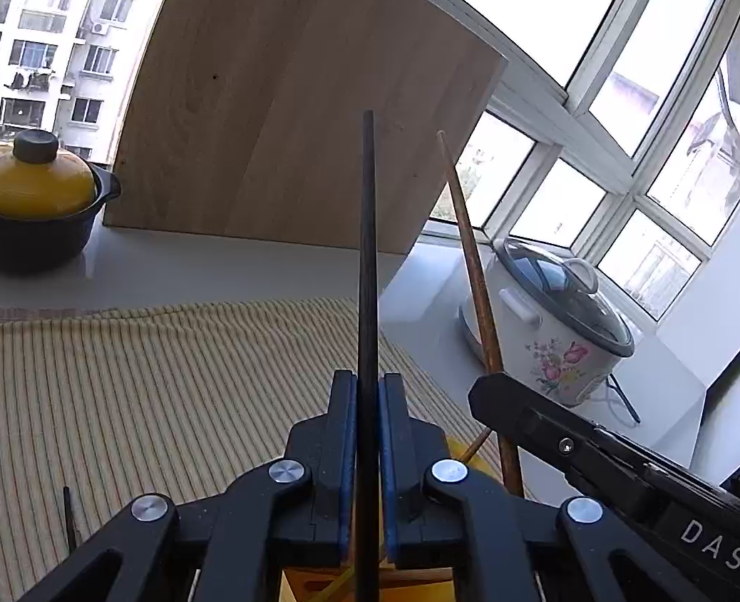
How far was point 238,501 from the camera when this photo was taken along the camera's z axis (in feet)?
0.244

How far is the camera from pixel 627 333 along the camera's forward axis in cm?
60.1

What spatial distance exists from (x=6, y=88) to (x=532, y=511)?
634mm

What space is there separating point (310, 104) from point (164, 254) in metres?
0.267

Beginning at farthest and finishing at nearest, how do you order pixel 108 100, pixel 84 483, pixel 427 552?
pixel 108 100
pixel 84 483
pixel 427 552

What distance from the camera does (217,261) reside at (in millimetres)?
534

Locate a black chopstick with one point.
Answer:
(367, 266)

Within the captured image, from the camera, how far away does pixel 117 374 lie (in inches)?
12.75

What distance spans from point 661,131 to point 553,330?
5.103ft

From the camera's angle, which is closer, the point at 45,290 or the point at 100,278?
the point at 45,290

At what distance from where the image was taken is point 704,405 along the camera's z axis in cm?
123.2

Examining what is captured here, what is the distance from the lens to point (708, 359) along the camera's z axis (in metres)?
1.281

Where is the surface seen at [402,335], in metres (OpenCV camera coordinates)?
(0.045, 0.048, 0.606)

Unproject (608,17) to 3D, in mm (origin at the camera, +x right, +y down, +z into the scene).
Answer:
(661, -760, 890)

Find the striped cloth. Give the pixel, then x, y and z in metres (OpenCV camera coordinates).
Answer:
(6,409), at (-0.268, 0.085, 0.237)

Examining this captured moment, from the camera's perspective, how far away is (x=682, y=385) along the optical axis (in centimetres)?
117.0

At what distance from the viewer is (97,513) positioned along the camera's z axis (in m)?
0.228

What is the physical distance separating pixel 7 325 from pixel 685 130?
217.5cm

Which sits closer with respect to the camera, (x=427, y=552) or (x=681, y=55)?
(x=427, y=552)
